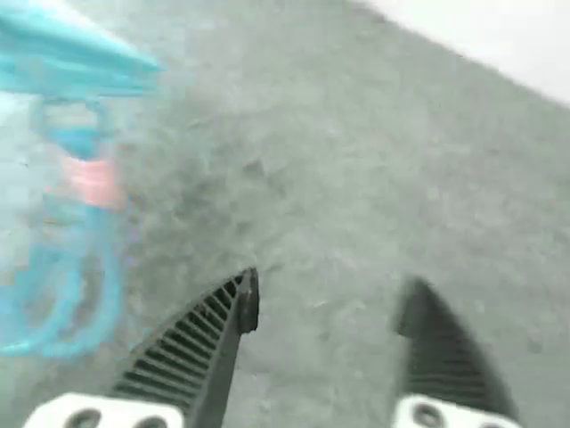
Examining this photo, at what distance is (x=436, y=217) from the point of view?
1.037 ft

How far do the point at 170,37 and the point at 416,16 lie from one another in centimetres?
23.9

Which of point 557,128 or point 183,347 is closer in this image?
point 183,347

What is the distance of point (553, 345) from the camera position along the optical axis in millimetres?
281

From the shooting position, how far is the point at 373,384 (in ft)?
0.85

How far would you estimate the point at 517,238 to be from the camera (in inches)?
12.39

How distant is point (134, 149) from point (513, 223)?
1.010 ft

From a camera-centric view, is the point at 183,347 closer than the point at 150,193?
Yes

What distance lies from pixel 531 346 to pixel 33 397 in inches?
12.77

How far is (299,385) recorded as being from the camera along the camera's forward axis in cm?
25.5

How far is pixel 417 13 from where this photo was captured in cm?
39.6

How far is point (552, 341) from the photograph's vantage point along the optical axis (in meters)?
0.28

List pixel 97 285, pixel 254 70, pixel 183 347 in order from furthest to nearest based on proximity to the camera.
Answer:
pixel 254 70, pixel 97 285, pixel 183 347

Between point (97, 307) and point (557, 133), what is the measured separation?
408 mm

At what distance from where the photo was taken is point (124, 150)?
0.32 meters

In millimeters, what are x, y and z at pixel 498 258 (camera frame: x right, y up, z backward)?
(156, -33, -306)

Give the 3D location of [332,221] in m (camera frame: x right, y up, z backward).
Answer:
(0.030, -0.005, -0.306)
